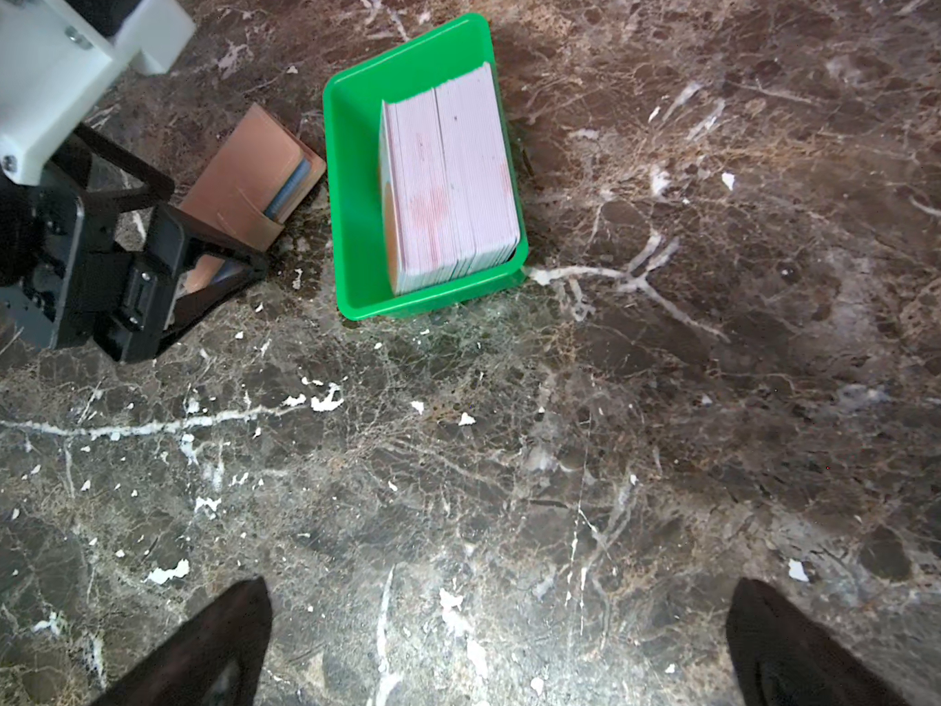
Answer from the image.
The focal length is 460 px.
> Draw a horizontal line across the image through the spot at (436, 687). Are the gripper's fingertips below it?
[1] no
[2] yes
1
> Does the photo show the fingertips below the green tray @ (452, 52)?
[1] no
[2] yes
2
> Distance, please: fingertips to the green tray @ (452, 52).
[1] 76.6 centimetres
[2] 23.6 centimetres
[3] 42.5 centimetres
2
